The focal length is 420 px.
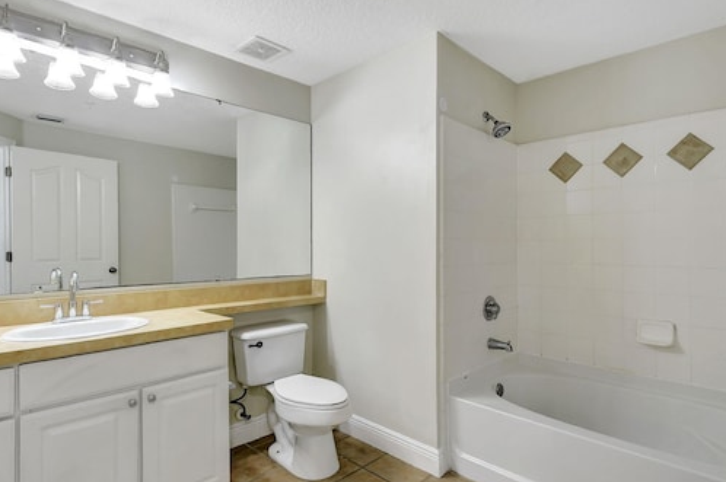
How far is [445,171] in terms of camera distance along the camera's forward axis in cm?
222

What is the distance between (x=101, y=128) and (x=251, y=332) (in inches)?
51.1

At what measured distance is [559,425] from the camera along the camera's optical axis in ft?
6.27

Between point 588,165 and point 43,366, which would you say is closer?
point 43,366

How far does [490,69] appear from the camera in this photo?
2570mm

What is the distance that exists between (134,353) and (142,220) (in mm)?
827

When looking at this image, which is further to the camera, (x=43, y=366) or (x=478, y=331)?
(x=478, y=331)

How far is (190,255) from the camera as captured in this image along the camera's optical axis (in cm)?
229

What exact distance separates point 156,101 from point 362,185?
1.20 metres

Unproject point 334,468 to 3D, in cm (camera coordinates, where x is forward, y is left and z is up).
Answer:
(216, 15, -116)

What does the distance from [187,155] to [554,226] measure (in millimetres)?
2263

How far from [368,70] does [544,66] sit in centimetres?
107

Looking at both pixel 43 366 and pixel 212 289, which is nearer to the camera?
pixel 43 366

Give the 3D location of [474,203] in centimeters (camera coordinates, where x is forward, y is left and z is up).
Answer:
(244, -64, 22)

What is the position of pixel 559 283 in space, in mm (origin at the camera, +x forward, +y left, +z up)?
(2662, -1214, -260)

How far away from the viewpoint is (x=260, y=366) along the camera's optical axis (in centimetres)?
232

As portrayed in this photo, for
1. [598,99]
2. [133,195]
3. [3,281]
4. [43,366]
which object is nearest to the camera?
[43,366]

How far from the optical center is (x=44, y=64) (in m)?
1.80

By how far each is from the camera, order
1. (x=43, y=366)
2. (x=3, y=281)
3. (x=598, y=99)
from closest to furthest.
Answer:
(x=43, y=366) < (x=3, y=281) < (x=598, y=99)

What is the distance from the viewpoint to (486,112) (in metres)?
2.47

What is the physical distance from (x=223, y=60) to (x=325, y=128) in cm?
73

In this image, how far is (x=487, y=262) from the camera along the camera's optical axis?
8.34 ft

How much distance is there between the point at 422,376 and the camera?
2.23 metres
